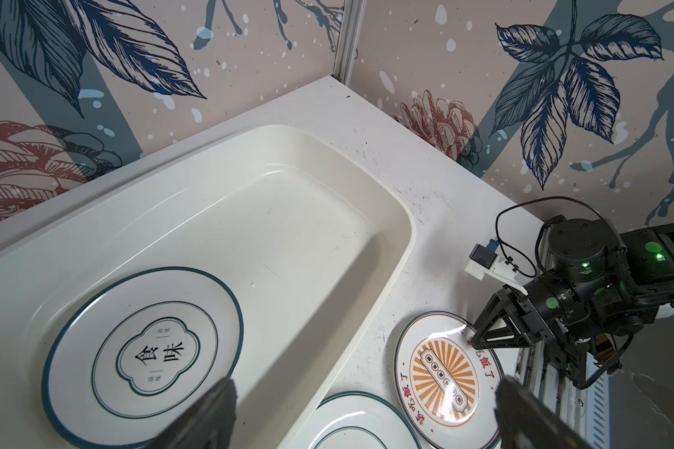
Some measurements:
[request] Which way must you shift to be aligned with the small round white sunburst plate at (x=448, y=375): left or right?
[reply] right
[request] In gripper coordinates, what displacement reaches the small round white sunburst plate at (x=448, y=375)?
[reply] right: 12.9 cm, down: 27.2 cm, forward: 21.1 cm
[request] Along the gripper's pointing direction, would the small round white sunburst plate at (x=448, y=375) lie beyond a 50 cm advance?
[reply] no
